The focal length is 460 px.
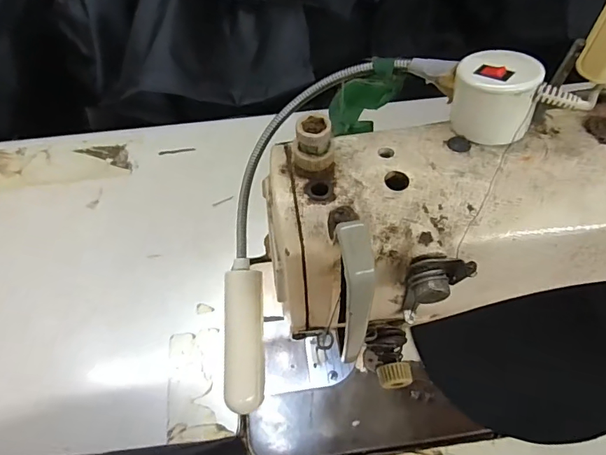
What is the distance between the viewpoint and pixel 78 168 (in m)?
0.510

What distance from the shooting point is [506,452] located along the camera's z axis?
0.350 metres

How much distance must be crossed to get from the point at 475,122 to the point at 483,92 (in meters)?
0.015

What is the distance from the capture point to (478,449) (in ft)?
1.155

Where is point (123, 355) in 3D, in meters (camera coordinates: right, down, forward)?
(-0.154, 0.110, 0.391)

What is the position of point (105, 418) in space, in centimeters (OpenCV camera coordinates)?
(-15.8, 15.2, 36.5)

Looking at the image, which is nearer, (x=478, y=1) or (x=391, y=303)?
(x=391, y=303)

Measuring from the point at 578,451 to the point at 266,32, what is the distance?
0.540m

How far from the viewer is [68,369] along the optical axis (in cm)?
38.5

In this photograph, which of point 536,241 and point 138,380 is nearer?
point 536,241

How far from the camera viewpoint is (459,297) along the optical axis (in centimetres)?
23.5

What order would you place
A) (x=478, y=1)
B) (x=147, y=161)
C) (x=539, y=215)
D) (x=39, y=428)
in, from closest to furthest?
(x=539, y=215)
(x=39, y=428)
(x=147, y=161)
(x=478, y=1)

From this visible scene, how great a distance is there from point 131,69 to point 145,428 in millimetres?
412

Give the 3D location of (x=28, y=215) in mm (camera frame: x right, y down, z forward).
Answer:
(-281, -13, 466)

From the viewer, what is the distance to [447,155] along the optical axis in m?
0.218

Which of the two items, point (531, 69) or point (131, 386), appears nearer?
point (531, 69)

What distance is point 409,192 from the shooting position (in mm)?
206

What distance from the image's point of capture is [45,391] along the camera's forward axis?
0.375m

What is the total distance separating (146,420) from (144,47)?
0.417m

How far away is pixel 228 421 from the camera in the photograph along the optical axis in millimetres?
363

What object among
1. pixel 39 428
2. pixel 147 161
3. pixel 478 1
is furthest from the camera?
pixel 478 1

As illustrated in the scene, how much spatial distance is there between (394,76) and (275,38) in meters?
0.368
